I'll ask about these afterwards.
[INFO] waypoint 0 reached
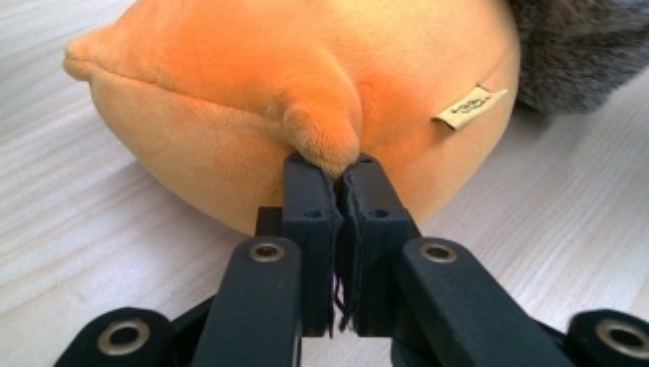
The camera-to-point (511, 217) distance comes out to 196 mm.
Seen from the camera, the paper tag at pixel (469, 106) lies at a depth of 120 mm.
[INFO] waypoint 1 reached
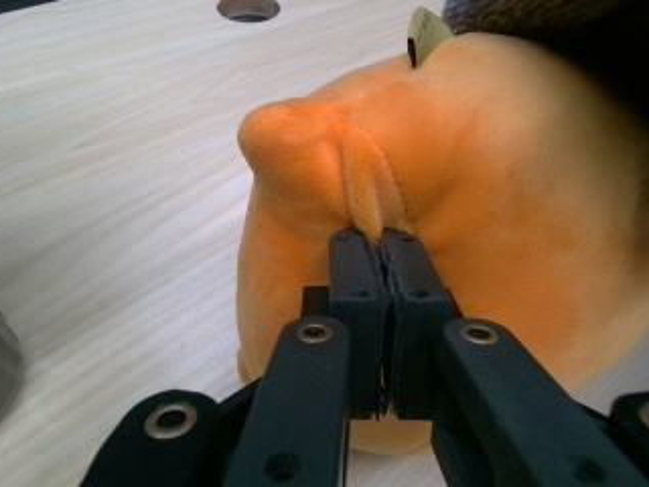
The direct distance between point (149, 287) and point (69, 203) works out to 67 mm.
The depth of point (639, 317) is 117 mm.
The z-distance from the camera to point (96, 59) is 296 mm.
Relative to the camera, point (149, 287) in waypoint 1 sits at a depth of 193 mm.
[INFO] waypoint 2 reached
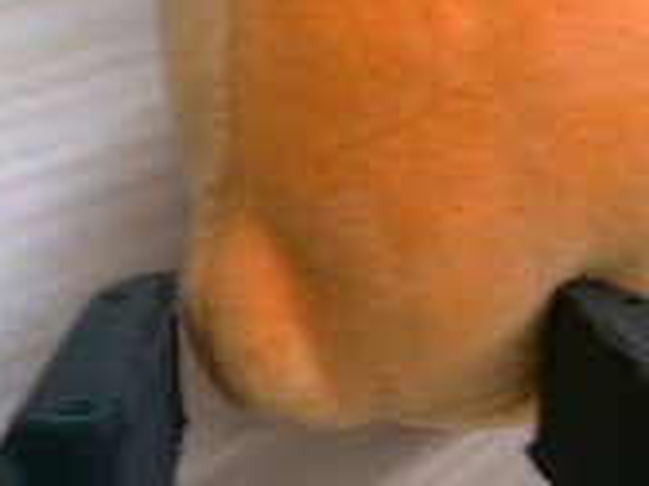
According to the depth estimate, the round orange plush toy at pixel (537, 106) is 86 mm from the camera.
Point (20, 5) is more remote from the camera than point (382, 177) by 89 mm.
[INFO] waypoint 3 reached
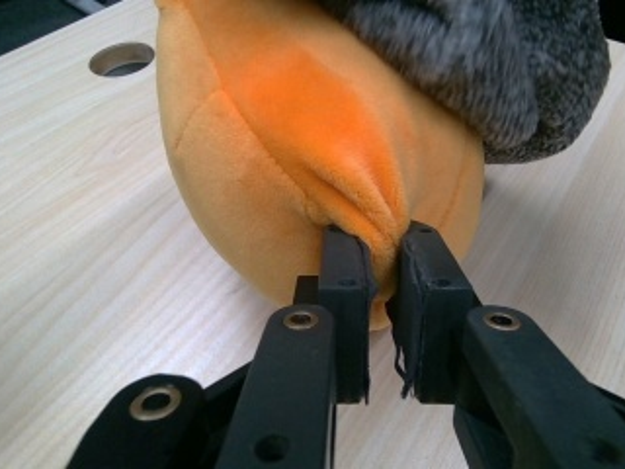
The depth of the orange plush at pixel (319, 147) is 88 mm.
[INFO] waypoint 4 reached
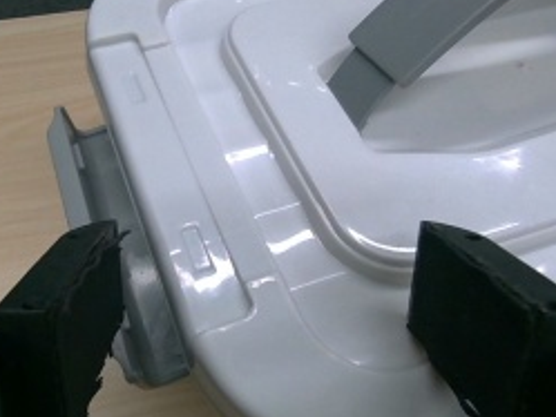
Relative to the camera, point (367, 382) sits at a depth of 88 mm.
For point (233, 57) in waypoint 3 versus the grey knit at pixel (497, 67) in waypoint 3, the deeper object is the grey knit at pixel (497, 67) in waypoint 3.
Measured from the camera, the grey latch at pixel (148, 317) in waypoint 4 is 117 mm away.
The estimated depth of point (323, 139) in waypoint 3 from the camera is 89 mm.
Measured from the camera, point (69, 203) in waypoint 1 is 218 mm away.
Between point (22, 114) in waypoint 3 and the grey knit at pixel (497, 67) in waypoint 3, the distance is 315 mm.
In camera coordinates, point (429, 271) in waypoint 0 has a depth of 70 mm.
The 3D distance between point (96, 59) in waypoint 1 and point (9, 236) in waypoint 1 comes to 150 mm.
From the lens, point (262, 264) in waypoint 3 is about 108 mm away.
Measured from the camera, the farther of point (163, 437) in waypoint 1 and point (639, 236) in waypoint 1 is point (639, 236) in waypoint 1.
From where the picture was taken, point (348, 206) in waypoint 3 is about 92 mm away.
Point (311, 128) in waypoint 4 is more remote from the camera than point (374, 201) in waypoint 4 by 22 mm.
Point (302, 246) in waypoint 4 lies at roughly 117 mm from the camera.
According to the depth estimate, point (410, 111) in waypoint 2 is 82 mm from the camera.
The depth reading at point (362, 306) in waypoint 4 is 105 mm.
